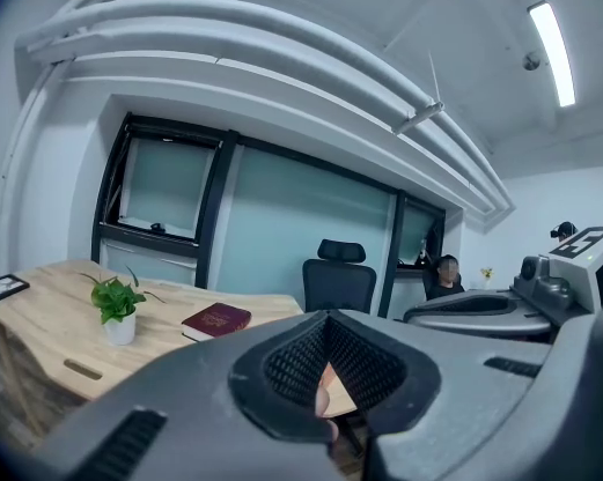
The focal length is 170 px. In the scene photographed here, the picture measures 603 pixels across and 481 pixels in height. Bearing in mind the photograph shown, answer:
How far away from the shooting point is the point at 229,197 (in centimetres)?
125.5

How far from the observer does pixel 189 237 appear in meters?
1.274

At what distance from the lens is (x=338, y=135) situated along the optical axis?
1.100 meters

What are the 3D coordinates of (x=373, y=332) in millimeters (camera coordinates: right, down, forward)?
(33, 44, 74)

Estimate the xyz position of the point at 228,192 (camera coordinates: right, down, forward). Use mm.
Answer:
(-551, -351, 1250)

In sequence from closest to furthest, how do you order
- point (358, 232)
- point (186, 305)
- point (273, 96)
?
1. point (186, 305)
2. point (273, 96)
3. point (358, 232)

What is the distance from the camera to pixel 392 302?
5.979 feet

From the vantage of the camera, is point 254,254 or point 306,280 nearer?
point 306,280

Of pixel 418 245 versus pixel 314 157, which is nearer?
pixel 314 157

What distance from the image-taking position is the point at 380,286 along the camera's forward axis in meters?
1.709

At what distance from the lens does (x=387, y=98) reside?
0.788 m

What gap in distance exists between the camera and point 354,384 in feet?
0.237

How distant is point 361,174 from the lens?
148.1cm

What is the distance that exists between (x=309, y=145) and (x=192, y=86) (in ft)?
2.941

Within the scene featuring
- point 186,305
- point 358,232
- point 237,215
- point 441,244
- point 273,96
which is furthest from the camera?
point 441,244

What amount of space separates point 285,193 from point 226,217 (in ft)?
1.603

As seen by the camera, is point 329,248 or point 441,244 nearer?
point 329,248

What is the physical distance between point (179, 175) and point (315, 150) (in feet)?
3.518

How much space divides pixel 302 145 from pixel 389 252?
4.369ft

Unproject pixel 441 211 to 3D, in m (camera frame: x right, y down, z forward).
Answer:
(1.829, -0.368, 1.842)

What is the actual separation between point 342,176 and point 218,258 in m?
1.224

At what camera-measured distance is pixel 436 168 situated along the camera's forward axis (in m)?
1.334

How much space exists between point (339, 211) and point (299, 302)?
2.867 ft
